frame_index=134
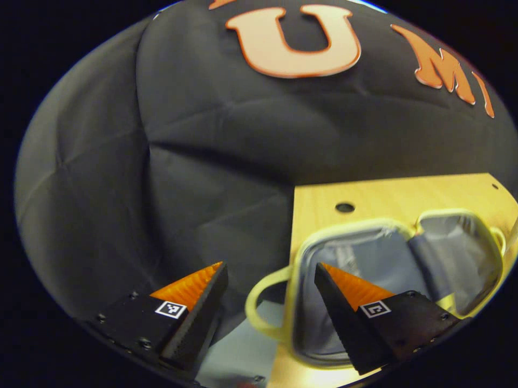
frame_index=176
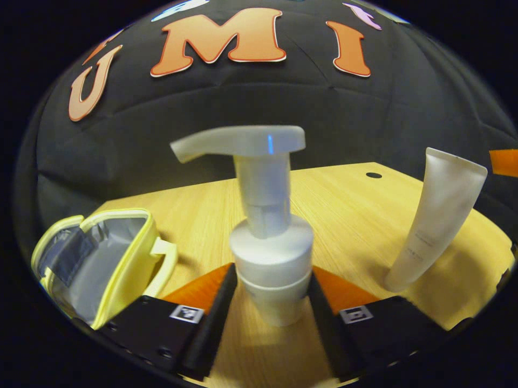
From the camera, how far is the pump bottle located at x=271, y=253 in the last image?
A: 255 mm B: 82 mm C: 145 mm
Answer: B
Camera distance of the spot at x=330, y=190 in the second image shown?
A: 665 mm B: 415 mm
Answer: B
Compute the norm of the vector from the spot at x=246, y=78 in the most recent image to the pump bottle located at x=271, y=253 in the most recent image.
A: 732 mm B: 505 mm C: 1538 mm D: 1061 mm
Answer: B
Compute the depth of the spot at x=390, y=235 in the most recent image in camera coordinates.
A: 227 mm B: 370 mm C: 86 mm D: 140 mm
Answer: A
